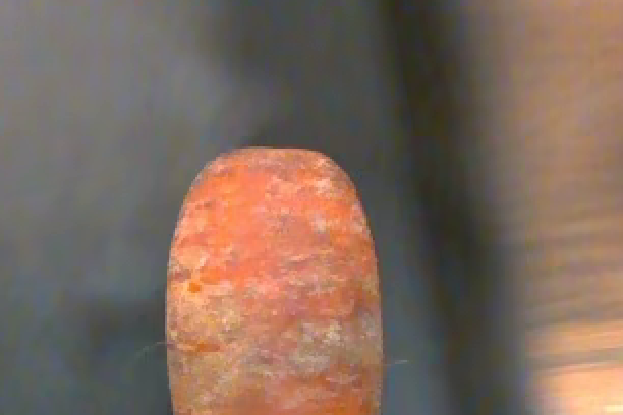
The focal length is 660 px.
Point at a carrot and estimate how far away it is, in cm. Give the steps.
Position in the image: (271, 293)
Endpoints: (170, 378), (381, 378)
Apparent size = 381 - 170 = 211 px
Physical size ≈ 2.7 cm
Depth = focal length × physical size / apparent size = 660 × 2.7 / 211 = 8.4 cm
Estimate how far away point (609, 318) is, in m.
0.134
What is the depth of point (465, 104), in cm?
13.6
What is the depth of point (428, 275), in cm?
12.8
